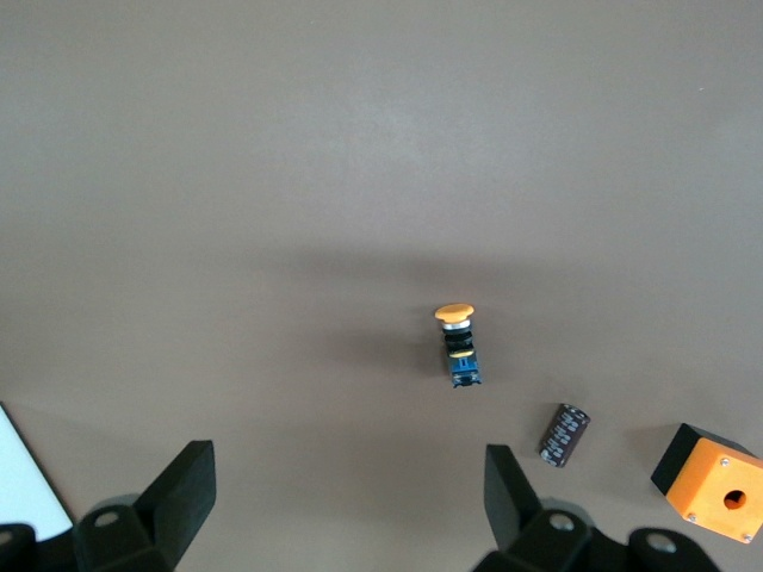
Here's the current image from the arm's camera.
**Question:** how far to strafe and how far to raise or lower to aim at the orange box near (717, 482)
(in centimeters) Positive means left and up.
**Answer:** (-33.4, -15.8)

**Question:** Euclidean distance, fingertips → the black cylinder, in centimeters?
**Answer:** 38.1

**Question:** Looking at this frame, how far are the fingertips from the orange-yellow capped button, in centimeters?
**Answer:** 30.8

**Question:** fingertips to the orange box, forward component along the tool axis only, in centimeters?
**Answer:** 25.6

